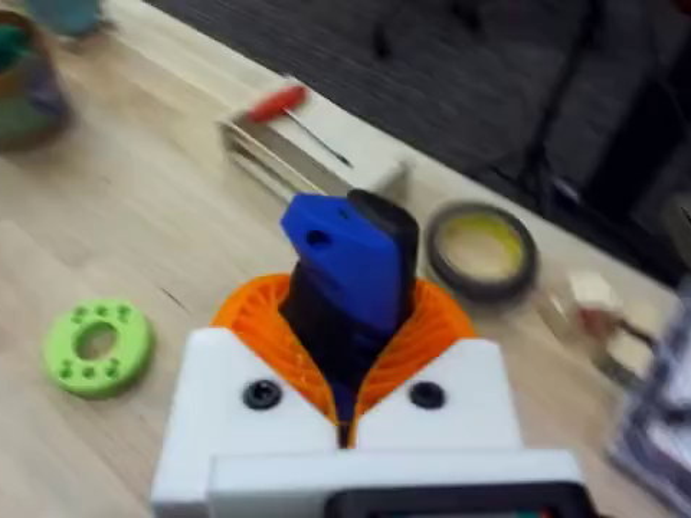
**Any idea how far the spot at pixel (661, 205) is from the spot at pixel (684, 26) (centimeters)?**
Approximately 114.6 cm

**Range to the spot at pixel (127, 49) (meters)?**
Approximately 0.707 m

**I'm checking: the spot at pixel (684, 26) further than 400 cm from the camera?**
No

